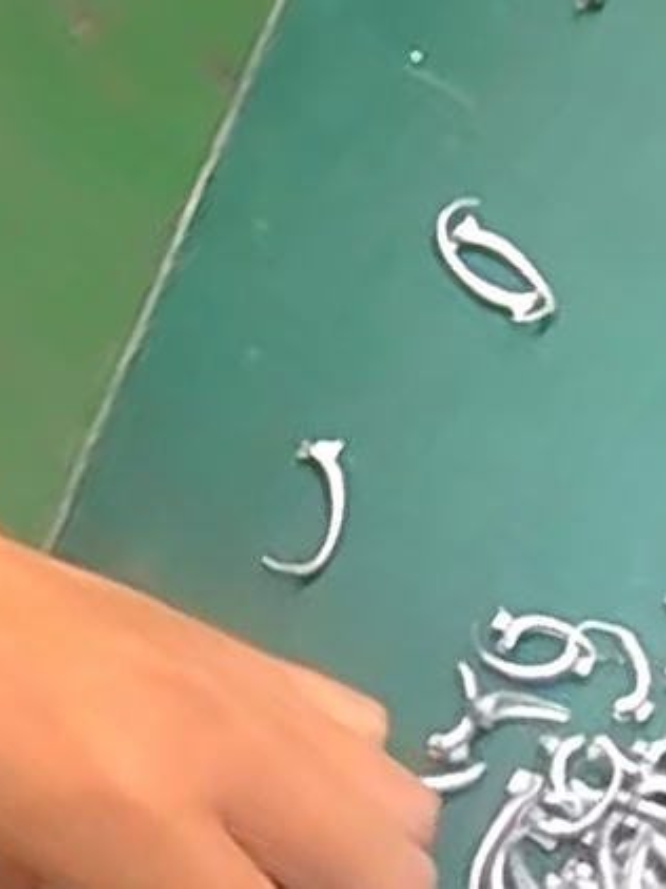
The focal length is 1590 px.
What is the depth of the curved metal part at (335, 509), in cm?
32.1
